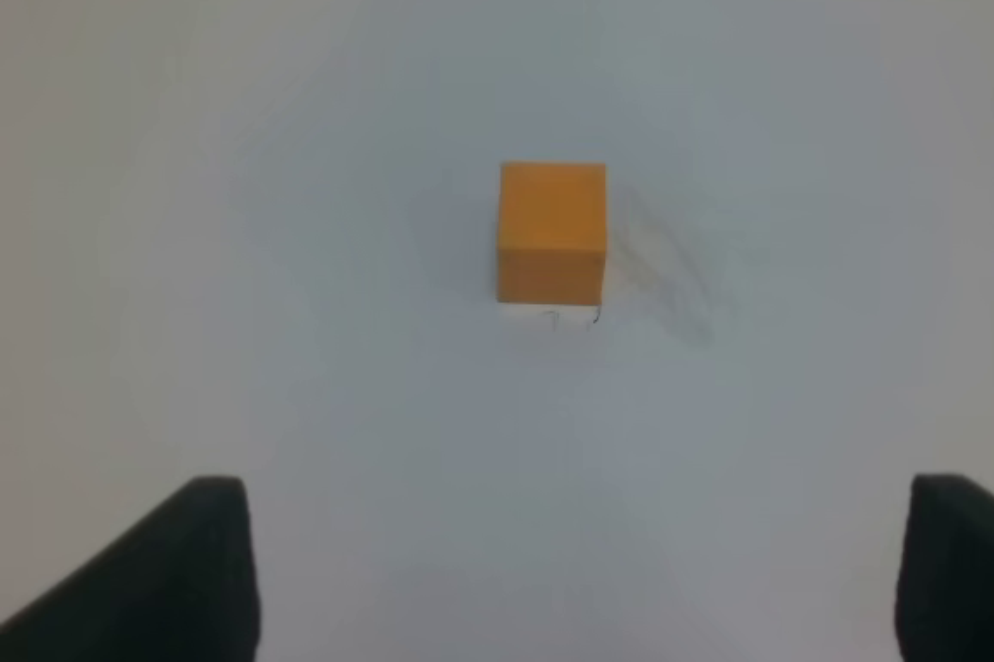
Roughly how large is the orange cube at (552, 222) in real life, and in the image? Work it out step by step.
Physical size ~ 5.4 cm
Edges: (550, 304), (554, 163)
Size in the image = sqrt((554 - 550)**2 + (304 - 163)**2) = 141 px
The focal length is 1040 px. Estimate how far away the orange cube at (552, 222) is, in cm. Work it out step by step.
Depth = focal length * physical size / size in the image = 1040 * 5.4 / 141 = 39.8 cm
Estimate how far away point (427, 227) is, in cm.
42.1
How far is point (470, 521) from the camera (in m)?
0.352
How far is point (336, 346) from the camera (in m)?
0.390
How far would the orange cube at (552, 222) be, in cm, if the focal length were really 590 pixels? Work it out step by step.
Depth = focal length * physical size / size in the image = 590 * 5.4 / 141 = 22.6 cm
